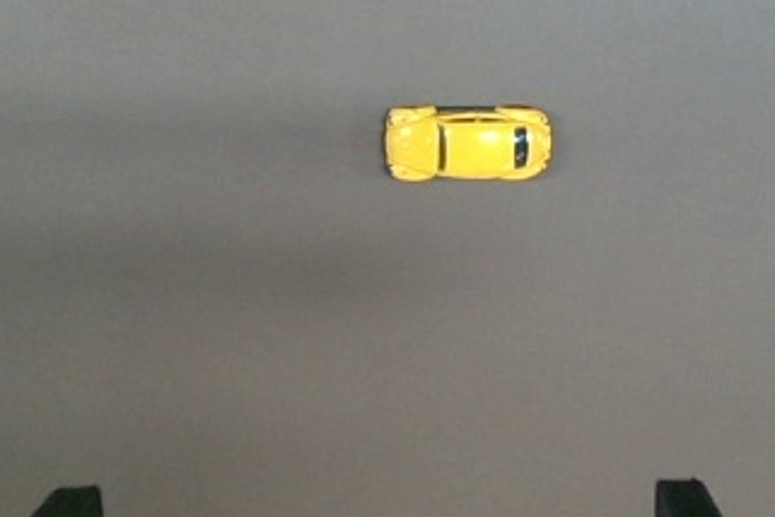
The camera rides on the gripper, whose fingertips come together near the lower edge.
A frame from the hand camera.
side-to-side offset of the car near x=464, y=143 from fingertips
0.027 m right
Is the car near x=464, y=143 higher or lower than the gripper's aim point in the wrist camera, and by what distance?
0.018 m up
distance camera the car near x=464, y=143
0.587 m
